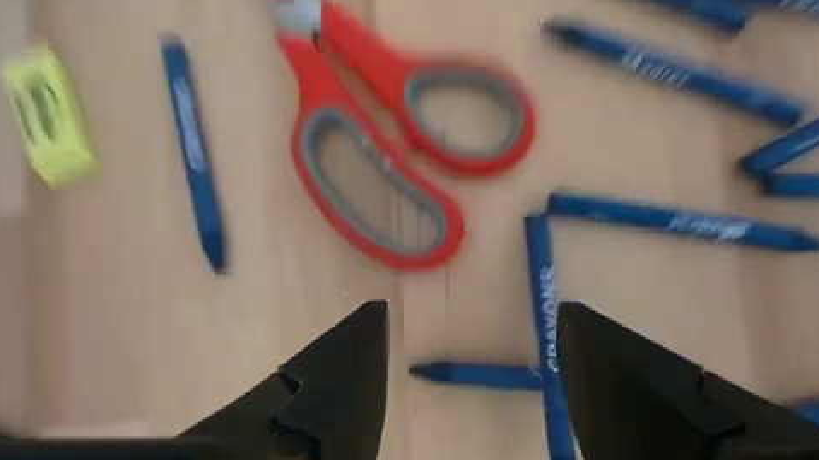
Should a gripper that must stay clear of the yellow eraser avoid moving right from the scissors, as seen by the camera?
No.

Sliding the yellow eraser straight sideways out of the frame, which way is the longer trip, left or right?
Right.

